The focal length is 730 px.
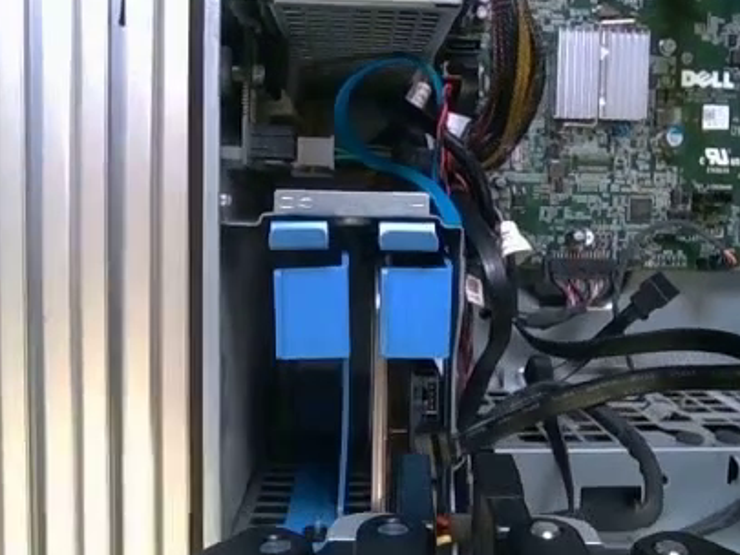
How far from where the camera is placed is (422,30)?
21.5 cm

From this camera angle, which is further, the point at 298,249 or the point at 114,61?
the point at 114,61

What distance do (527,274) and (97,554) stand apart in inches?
10.10

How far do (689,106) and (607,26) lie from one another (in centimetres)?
5.6

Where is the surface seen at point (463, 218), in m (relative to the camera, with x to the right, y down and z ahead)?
(0.033, -0.021, 0.253)

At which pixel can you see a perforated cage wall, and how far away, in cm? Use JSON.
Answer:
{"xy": [724, 424], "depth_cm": 30.5}

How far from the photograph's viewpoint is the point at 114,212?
1.164 feet

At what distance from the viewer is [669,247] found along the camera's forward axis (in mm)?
346

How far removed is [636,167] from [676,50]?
0.058 m

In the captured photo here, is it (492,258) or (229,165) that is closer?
(229,165)

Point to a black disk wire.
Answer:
(653, 382)

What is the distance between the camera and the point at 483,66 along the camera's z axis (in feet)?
1.074

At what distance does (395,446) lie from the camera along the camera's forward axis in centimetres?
21.7

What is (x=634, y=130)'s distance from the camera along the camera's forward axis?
338 millimetres

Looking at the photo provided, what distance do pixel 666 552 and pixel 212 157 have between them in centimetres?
13.8

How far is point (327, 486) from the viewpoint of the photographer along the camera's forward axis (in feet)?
0.937

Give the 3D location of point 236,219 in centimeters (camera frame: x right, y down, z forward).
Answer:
(-4.2, -1.8, 23.1)

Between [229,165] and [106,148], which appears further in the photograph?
[106,148]

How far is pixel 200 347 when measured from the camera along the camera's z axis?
0.194m
